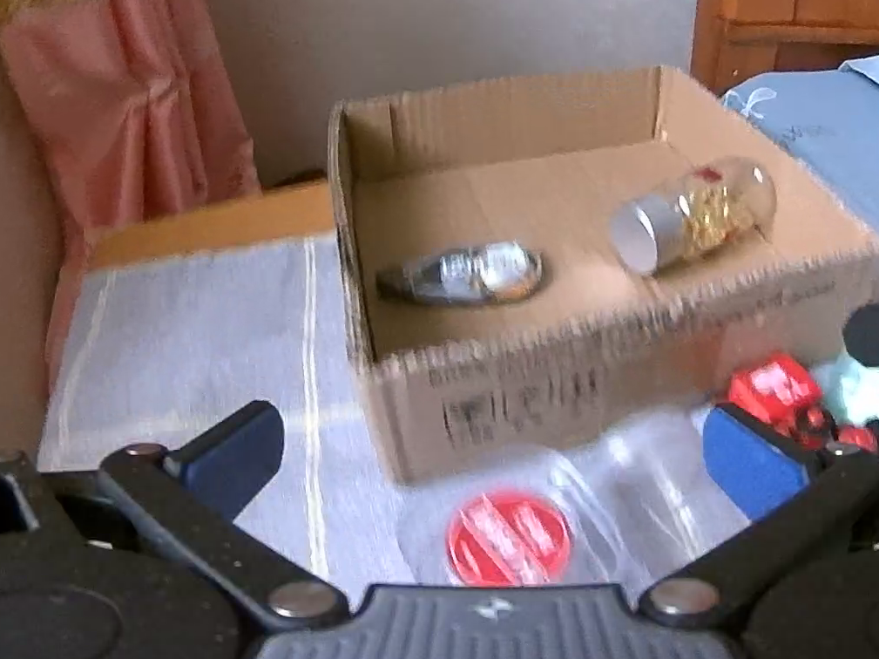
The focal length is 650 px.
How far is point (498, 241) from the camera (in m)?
0.394
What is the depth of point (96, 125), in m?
0.593
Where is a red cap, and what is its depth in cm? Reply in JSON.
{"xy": [510, 537], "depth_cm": 21.5}
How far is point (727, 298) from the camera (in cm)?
25.7
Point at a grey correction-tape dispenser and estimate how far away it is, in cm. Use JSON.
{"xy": [467, 273], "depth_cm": 34.0}
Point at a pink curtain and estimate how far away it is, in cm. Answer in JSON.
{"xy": [92, 1], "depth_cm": 49.3}
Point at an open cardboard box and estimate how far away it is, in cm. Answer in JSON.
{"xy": [589, 393], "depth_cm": 26.4}
